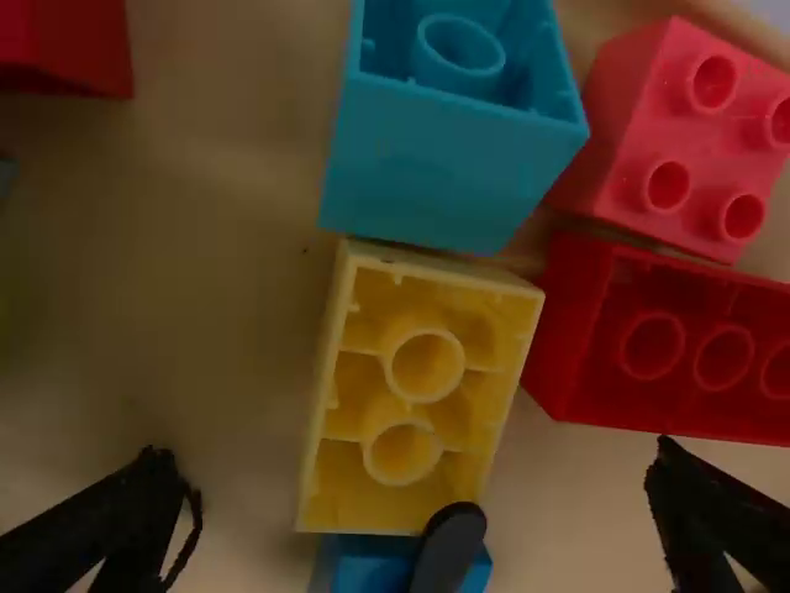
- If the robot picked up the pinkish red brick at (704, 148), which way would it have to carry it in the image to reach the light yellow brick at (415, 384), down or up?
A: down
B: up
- A
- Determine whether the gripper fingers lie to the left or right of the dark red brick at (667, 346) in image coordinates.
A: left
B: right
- A
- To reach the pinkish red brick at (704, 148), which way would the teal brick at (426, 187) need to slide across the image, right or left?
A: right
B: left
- A
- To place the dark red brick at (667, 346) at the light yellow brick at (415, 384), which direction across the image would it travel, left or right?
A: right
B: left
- B
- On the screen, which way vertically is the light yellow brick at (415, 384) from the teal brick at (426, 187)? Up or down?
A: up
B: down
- B
